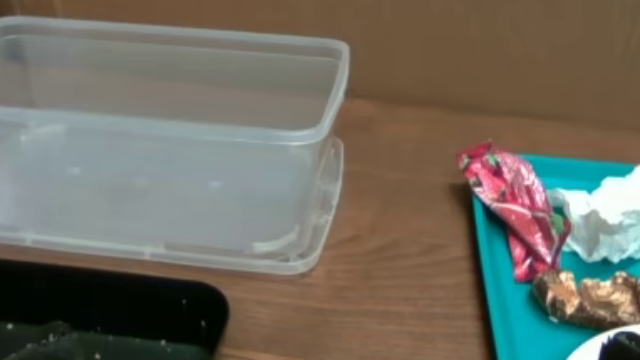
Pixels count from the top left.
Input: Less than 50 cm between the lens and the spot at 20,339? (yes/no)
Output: Yes.
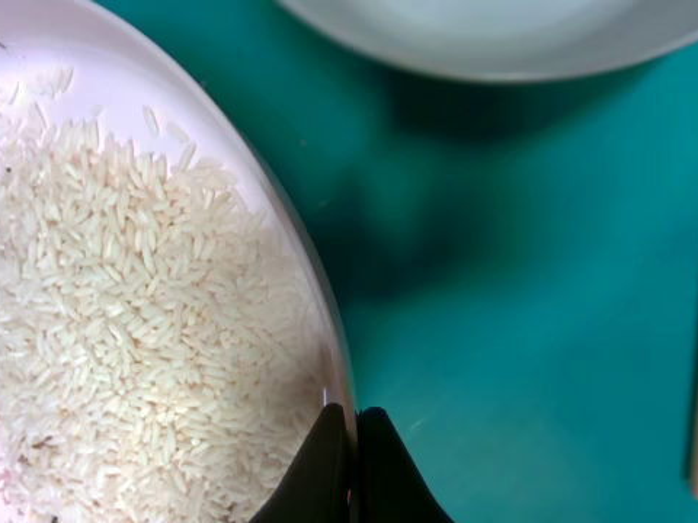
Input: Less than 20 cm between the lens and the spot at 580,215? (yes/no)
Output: Yes.
